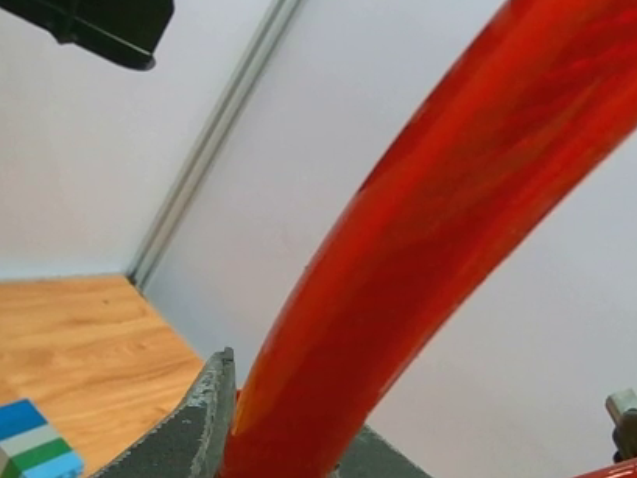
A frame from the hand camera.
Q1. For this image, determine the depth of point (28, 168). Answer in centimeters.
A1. I'd say 80.4cm.

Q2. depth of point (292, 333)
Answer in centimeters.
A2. I'd estimate 6.6cm.

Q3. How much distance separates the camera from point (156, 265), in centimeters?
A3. Looks like 108.0cm.

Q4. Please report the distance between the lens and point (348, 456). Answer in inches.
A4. Depth: 3.6in.

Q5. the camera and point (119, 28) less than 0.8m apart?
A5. Yes.

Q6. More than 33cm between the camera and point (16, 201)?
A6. Yes.

